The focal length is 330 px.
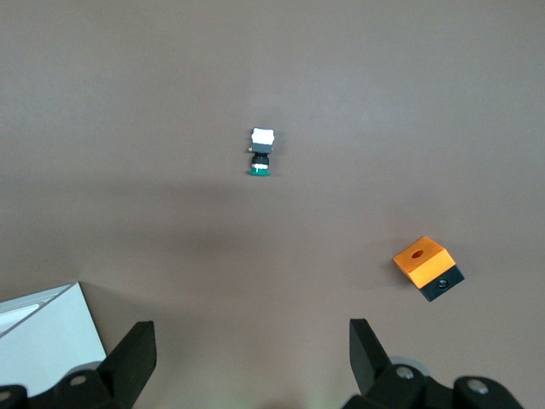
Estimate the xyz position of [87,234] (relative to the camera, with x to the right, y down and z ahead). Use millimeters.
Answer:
(-339, 55, 604)

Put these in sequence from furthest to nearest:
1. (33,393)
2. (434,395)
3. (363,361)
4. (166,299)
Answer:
(166,299)
(33,393)
(363,361)
(434,395)

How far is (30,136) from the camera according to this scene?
0.570m

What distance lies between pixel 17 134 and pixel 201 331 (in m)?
0.482

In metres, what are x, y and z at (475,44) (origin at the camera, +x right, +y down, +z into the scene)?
(0.330, -0.260, 0.530)

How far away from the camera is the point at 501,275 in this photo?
608 mm

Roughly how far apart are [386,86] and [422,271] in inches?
12.13

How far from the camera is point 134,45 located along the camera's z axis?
0.539 metres

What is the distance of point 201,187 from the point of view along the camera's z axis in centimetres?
58.4

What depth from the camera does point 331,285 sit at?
61.7cm

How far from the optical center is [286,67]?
0.542 meters

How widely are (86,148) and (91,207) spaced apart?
0.339 ft

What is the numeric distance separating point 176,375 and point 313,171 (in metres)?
0.487

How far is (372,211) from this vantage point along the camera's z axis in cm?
58.7

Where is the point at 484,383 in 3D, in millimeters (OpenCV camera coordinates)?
(61, 52, 94)

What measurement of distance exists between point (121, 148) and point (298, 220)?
0.333m

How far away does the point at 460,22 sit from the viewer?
52.4 centimetres

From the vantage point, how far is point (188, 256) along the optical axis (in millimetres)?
609

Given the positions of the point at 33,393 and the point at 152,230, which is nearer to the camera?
the point at 33,393

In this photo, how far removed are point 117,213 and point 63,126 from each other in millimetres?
173

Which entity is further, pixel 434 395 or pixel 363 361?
pixel 363 361

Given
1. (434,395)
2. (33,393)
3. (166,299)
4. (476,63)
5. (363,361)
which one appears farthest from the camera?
(166,299)

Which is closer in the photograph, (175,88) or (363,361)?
(363,361)
